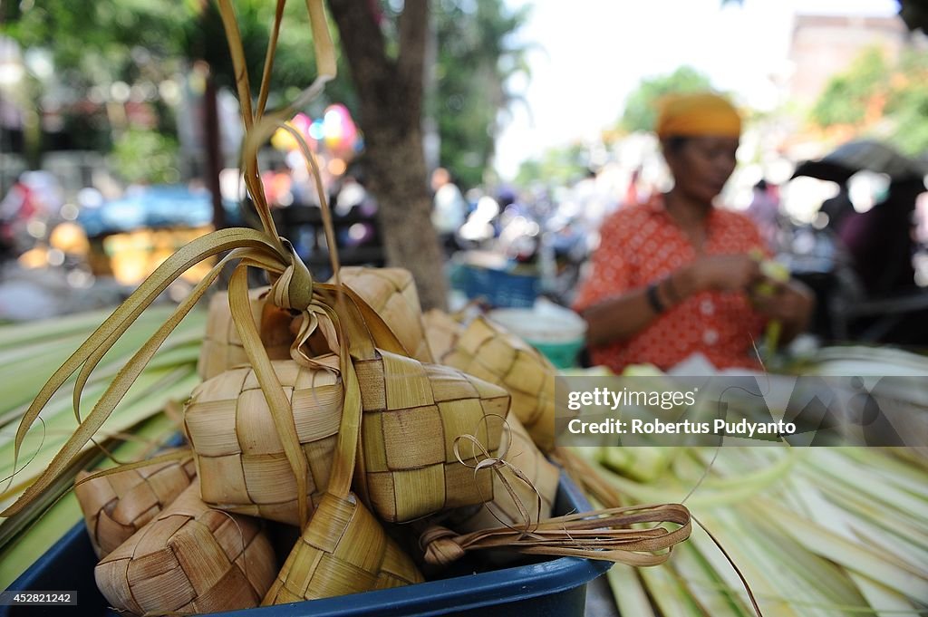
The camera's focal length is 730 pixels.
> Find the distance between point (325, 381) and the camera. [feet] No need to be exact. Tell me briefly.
I'd estimate 2 ft.
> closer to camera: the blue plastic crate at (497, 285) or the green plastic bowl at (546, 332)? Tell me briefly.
Looks like the green plastic bowl.
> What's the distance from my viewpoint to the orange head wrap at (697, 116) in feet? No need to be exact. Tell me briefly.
That's 5 ft.
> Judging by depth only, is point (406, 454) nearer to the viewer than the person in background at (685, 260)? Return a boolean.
true
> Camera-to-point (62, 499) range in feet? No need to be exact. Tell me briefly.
Close to 3 ft.
